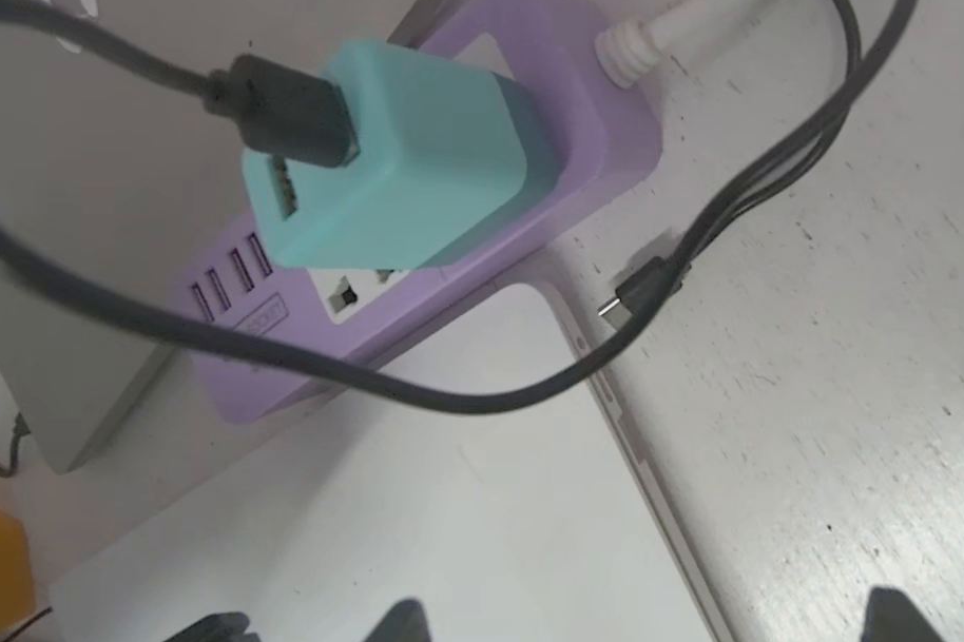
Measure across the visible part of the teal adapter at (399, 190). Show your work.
Physical span: about 4.4 cm
Edges: (397, 269), (404, 47)
Span in the image = sqrt((404 - 397)^2 + (269 - 47)^2) = 222 px
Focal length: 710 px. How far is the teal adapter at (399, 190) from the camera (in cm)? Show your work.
Depth = focal length * physical span / span in the image = 710 * 4.4 / 222 = 14.1 cm
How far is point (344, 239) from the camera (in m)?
0.133
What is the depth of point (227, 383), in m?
0.215
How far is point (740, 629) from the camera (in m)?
0.176
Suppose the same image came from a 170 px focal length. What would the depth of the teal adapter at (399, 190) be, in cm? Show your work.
Depth = focal length * physical span / span in the image = 170 * 4.4 / 222 = 3.4 cm
